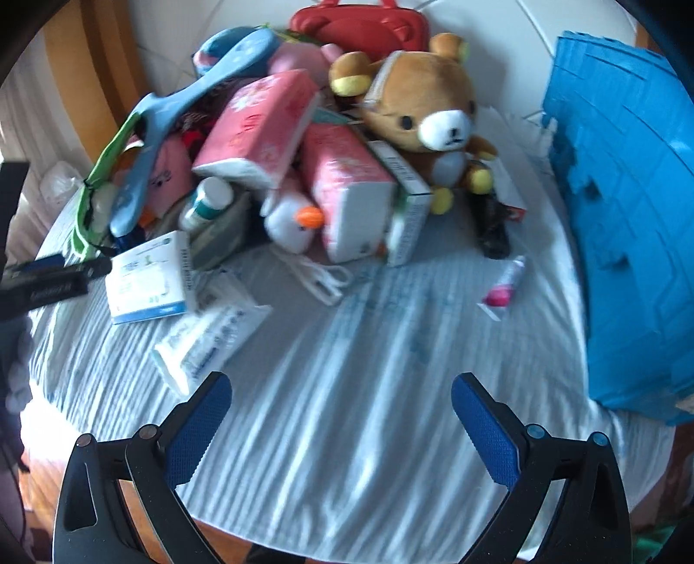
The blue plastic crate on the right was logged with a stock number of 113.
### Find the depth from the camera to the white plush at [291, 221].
Roughly 21 cm from the viewpoint.

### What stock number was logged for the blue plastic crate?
The blue plastic crate was logged with stock number 113.

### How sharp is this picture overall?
It is somewhat soft and slightly blurry, though the main objects are still recognizable.

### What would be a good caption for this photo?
A robot gripper reaches toward a pile of toys, boxes and household items.

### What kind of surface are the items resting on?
A table covered with a pale, wrinkled cloth

